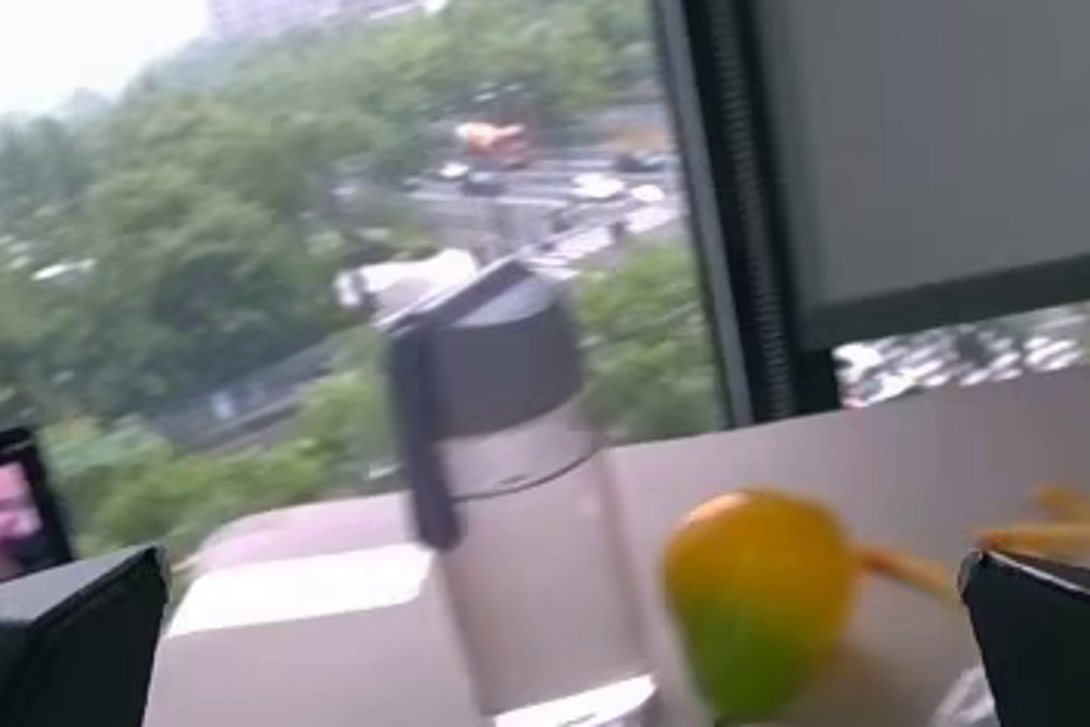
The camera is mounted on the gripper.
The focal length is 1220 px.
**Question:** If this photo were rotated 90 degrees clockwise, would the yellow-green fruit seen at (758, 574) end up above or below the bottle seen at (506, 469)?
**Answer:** Below.

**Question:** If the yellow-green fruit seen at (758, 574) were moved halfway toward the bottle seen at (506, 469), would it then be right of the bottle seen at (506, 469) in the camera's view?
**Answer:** Yes.

